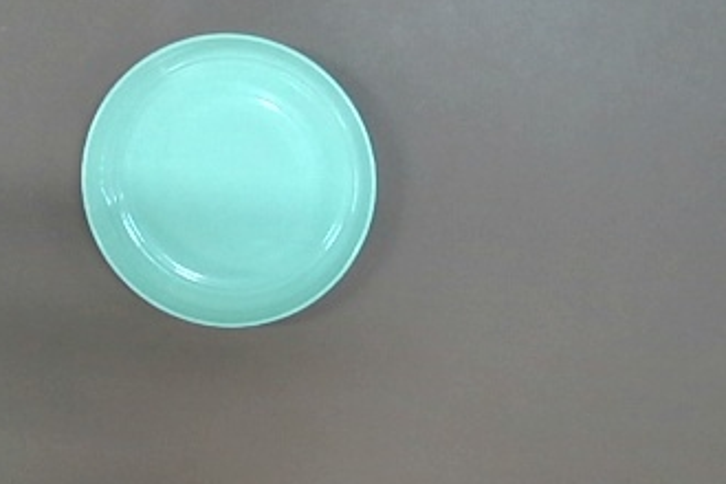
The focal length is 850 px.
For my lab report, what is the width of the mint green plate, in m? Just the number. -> 0.198
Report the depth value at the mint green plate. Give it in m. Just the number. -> 0.592
